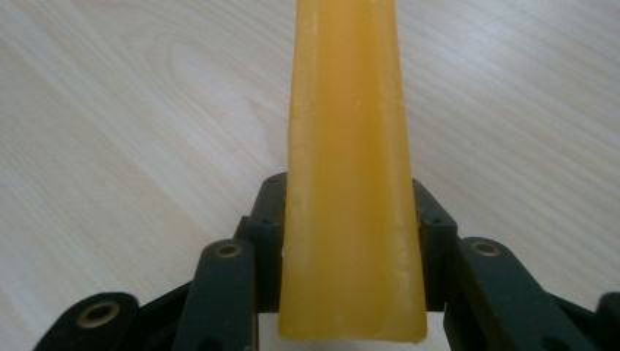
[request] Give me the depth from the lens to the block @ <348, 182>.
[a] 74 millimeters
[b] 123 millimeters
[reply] [a] 74 millimeters
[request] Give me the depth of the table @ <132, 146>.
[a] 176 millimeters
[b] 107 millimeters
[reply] [a] 176 millimeters
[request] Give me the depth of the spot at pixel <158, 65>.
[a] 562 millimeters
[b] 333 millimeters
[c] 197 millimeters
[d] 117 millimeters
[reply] [c] 197 millimeters
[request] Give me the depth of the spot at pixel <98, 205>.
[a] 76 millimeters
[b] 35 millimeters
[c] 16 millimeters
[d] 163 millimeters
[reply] [d] 163 millimeters
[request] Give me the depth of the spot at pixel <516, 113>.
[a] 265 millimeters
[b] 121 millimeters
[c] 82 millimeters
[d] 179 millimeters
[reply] [d] 179 millimeters
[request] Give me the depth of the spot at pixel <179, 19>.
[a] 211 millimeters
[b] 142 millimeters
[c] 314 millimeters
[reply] [a] 211 millimeters
